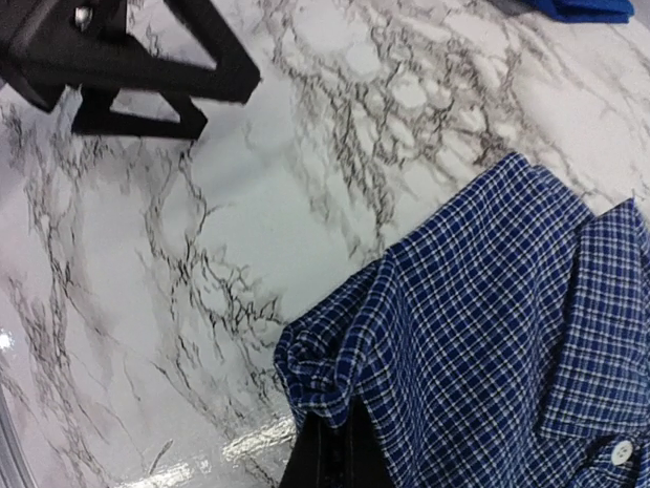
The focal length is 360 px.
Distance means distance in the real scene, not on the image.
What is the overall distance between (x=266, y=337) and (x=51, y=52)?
0.518ft

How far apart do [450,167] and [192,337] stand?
0.177 meters

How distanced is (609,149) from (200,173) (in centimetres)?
28.6

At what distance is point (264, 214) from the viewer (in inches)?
7.95

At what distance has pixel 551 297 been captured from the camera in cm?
17.1

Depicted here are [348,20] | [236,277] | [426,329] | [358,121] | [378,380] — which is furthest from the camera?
[348,20]

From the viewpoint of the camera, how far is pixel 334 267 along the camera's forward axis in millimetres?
191

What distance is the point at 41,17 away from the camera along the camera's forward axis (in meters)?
0.062

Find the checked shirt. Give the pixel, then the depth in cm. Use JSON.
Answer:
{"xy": [486, 340], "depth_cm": 16.4}

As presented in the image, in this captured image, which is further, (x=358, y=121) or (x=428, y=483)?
(x=358, y=121)

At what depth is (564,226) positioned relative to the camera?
0.178 m

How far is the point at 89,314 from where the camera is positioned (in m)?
0.192

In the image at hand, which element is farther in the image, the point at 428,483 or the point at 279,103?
the point at 279,103

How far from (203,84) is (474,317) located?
6.28 inches

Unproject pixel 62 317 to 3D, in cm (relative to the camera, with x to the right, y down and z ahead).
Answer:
(-17.4, 4.9, 19.3)

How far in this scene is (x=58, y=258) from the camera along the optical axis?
20.5cm

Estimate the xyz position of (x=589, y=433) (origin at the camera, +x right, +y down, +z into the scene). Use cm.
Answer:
(13.9, 9.9, 13.5)

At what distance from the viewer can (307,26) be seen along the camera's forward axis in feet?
0.803
